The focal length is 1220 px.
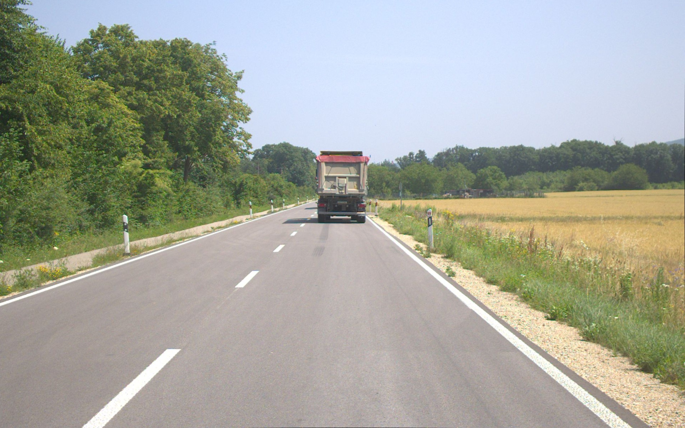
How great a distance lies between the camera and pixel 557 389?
960 cm

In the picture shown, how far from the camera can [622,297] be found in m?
18.0

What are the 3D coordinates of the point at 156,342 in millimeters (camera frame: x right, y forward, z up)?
(-1896, 12629, -1362)

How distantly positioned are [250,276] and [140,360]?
10.9 metres

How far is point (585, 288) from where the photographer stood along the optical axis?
18.9 m

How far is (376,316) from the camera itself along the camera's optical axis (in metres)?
15.4

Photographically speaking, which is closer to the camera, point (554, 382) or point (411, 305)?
point (554, 382)

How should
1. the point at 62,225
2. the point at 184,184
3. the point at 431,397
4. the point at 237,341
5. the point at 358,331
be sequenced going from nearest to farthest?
the point at 431,397, the point at 237,341, the point at 358,331, the point at 62,225, the point at 184,184

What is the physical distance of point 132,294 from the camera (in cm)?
1921

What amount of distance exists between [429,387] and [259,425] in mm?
1996

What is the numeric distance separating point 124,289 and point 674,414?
12.5 m

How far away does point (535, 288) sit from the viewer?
1873 centimetres

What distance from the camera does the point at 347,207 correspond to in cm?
6632

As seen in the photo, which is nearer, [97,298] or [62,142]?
[97,298]

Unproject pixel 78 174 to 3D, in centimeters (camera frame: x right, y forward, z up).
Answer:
(-964, 4507, 127)

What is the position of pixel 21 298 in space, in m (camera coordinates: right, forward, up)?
(-4.99, 19.13, -1.38)

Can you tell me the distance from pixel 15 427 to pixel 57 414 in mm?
477

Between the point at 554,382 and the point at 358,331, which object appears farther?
the point at 358,331

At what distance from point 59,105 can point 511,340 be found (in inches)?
1370

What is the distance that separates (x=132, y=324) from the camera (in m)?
14.5

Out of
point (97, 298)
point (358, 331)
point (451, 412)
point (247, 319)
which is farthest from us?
point (97, 298)

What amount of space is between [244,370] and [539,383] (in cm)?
253

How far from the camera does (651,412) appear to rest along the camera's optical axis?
891 centimetres
